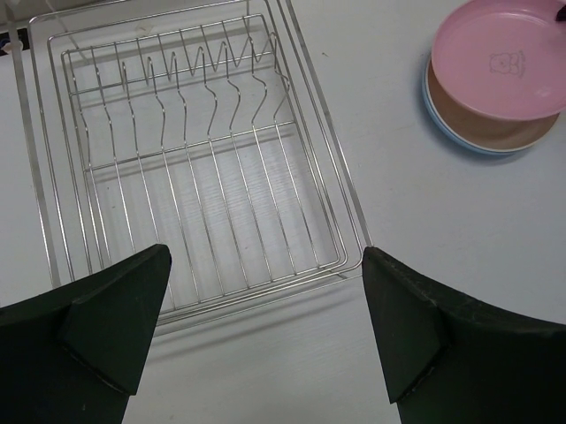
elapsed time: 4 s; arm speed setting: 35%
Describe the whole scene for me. A metal wire rack sits on a pale, plain surface, taking up much of the left side of the view. Some round plates or dishes, with a pink one on top, are at the upper right. Two dark gripper fingers reach in from the bottom corners.
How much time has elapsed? 4 seconds
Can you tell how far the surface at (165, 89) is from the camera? Roughly 482 mm.
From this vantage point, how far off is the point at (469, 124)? 476 mm from the camera.
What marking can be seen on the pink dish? It has a small line drawing that looks like a cartoon animal.
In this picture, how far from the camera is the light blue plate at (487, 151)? That's 472 mm.
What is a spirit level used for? It is used to check whether a surface is perfectly horizontal or vertical.
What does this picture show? It shows a gripper above a light surface with a silver wire rack and a few round dishes.
